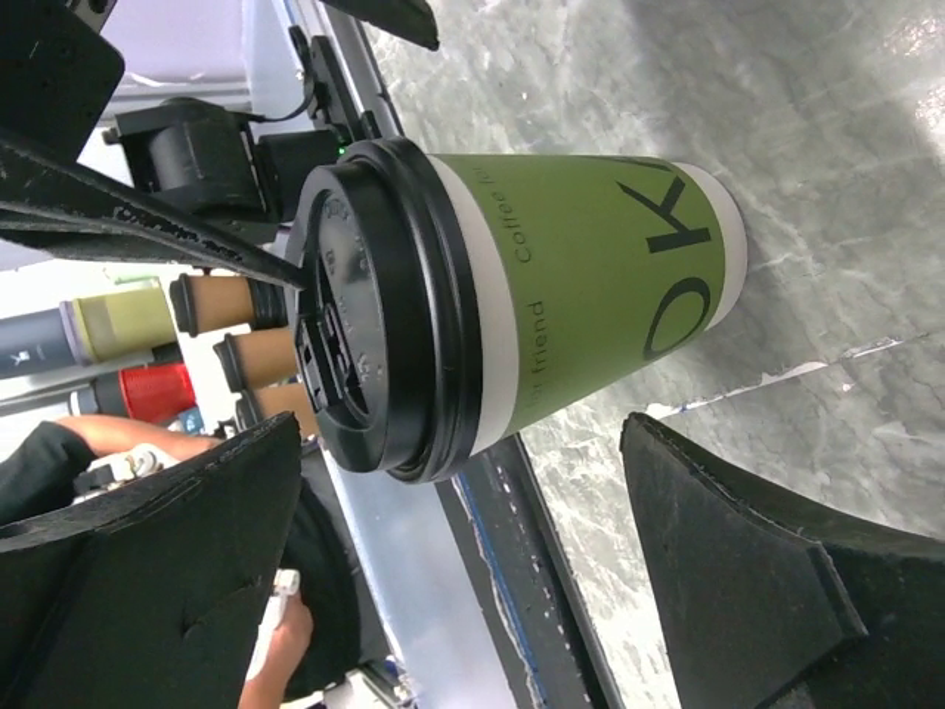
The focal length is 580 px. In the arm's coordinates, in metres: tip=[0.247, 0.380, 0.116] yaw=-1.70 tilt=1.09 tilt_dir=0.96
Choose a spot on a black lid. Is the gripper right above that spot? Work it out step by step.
Black lid: pixel (389, 346)
Spot straight below the gripper: (463, 423)
Error right in the picture: about 0.011 m, after correcting for the viewing angle (in raw pixels, the point is left of the landing spot)
Error up in the picture: about 0.032 m
Picture right, in the arm's axes = (cos(yaw), sin(yaw)) = (cos(-1.70), sin(-1.70)) = (-0.129, -0.992)
Picture up, in the arm's axes = (-sin(yaw), cos(yaw)) = (0.992, -0.129)
Move = error right * picture right + error up * picture up = 0.011 * (-0.129, -0.992) + 0.032 * (0.992, -0.129) = (0.030, -0.015) m
New position = tip + move = (0.247, 0.380) + (0.030, -0.015) = (0.277, 0.365) m
Length of the move = sqrt(0.030^2 + (-0.015)^2) = 0.034 m
Lined up (within 0.02 m)? 0.034 >= 0.02, so no
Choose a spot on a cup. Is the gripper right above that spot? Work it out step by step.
Cup: pixel (490, 288)
Spot straight below the gripper: (463, 423)
Error right in the picture: about 0.014 m
Error up in the picture: about 0.041 m
Picture right, in the arm's axes = (cos(yaw), sin(yaw)) = (cos(-1.70), sin(-1.70)) = (-0.129, -0.992)
Picture up, in the arm's axes = (-sin(yaw), cos(yaw)) = (0.992, -0.129)
Move = error right * picture right + error up * picture up = 0.014 * (-0.129, -0.992) + 0.041 * (0.992, -0.129) = (0.039, -0.019) m
New position = tip + move = (0.247, 0.380) + (0.039, -0.019) = (0.286, 0.361) m
Length of the move = sqrt(0.039^2 + (-0.019)^2) = 0.043 m
Lined up (within 0.02 m)? 0.043 >= 0.02, so no
